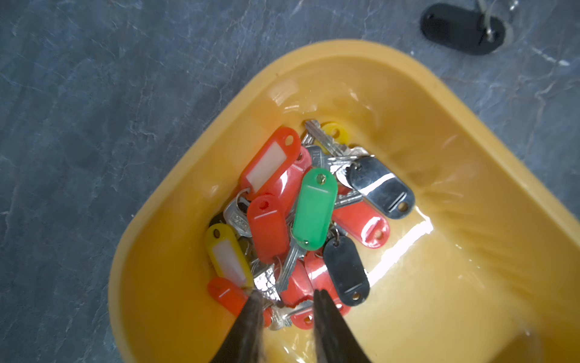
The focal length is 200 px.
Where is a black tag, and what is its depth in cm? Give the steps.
Position in the image: (461, 28)
Endpoints: (422, 15), (503, 42)
Apparent span = √((503 - 422)² + (42 - 15)²) = 85 px
True span ≈ 5.1 cm
Distance = focal length × true span / apparent span = 200 × 5.1 / 85 = 12.0 cm
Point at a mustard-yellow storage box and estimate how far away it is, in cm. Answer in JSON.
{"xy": [344, 50], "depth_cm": 7.3}
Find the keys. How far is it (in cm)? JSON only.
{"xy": [310, 214], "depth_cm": 12.2}
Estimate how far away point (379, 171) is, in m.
0.13
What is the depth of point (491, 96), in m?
0.13
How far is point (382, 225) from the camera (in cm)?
13.0
